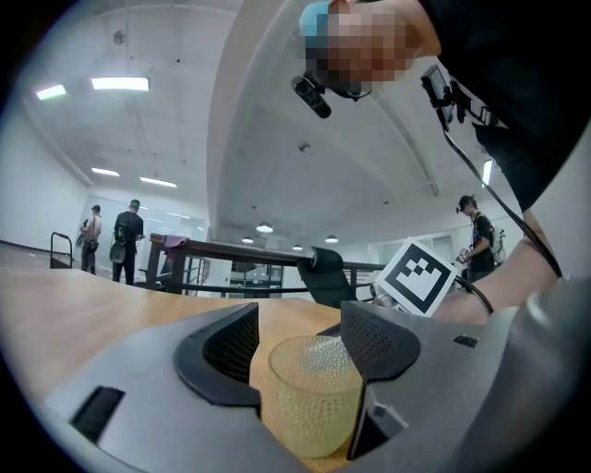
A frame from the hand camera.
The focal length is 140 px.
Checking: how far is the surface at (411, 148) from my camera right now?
204.2 centimetres
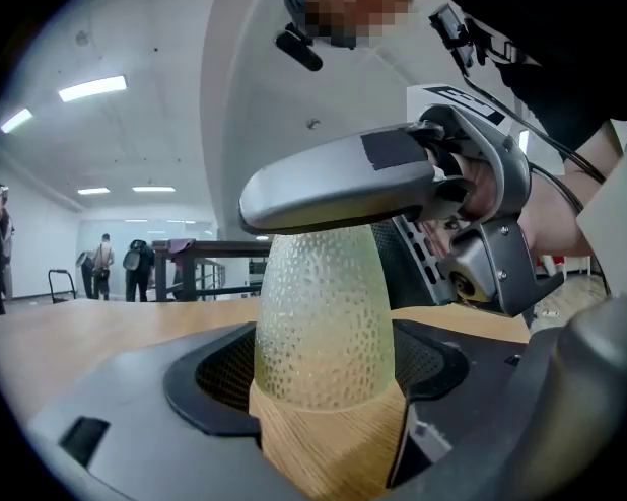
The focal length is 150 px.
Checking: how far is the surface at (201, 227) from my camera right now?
407.4 centimetres
